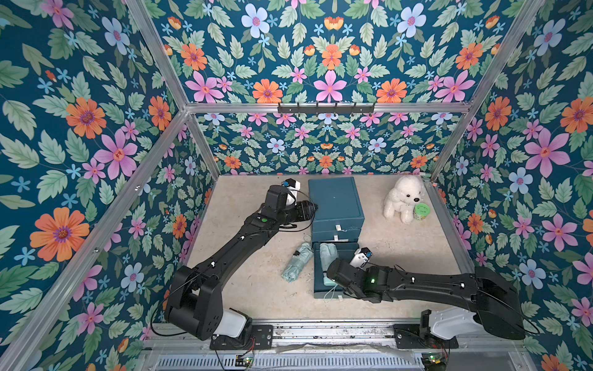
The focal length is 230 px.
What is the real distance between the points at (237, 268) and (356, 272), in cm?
30.5
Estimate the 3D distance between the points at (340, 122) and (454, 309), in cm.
80.5
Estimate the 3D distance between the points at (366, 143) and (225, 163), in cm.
74.3
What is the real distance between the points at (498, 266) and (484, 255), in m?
0.070
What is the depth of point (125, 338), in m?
0.678
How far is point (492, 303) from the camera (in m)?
0.417
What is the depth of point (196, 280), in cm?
46.1
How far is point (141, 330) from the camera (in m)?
0.743
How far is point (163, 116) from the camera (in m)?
0.846
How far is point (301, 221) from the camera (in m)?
0.740
